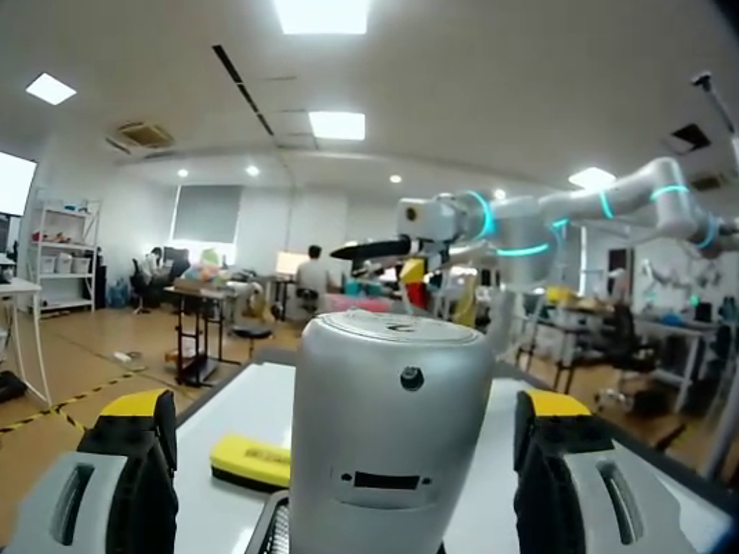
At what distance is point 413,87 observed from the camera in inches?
86.67

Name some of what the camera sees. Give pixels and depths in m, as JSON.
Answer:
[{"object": "probe", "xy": [384, 453], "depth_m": 0.061}]

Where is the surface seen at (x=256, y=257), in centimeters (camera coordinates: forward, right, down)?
(447.5, -182.2, -30.7)

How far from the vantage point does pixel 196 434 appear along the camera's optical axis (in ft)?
0.879

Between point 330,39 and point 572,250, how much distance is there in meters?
4.645

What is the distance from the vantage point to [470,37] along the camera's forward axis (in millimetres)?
1452

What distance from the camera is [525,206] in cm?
46.7

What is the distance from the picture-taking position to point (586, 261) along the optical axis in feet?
13.290

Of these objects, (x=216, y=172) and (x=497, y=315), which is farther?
(x=216, y=172)

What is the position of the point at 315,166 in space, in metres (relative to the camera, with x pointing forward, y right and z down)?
(4.114, -0.792, -1.655)

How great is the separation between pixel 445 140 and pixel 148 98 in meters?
3.443

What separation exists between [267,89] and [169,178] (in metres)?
3.318

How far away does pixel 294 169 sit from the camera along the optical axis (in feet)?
13.849

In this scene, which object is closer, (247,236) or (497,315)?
(497,315)

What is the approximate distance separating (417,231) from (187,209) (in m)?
5.265

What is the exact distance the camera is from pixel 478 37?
1.431m

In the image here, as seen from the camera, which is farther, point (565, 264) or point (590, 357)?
point (565, 264)

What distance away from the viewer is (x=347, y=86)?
225.2cm
